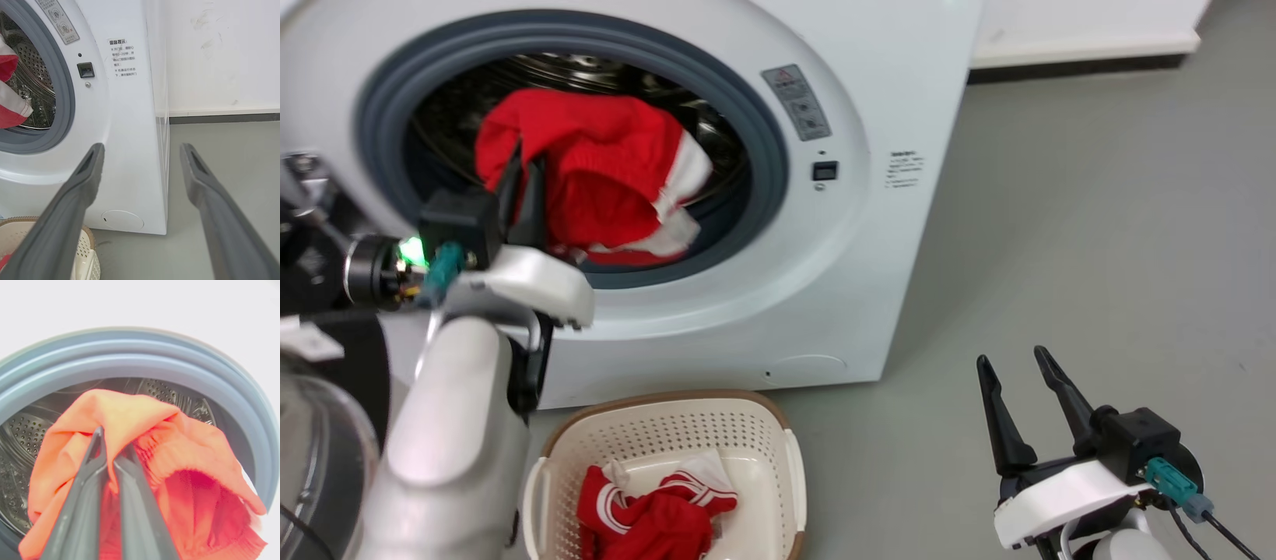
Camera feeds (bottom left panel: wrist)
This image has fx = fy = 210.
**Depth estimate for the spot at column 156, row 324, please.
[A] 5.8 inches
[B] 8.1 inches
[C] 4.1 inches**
A

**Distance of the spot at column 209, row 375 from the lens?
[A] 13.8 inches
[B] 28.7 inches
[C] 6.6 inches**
C

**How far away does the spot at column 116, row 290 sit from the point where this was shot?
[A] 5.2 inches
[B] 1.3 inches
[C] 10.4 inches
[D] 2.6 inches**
A

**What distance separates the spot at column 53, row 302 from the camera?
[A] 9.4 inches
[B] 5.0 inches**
B

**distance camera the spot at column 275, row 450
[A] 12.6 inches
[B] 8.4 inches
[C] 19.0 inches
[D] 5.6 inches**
B

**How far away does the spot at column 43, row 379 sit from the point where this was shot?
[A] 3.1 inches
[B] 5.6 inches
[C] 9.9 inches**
B

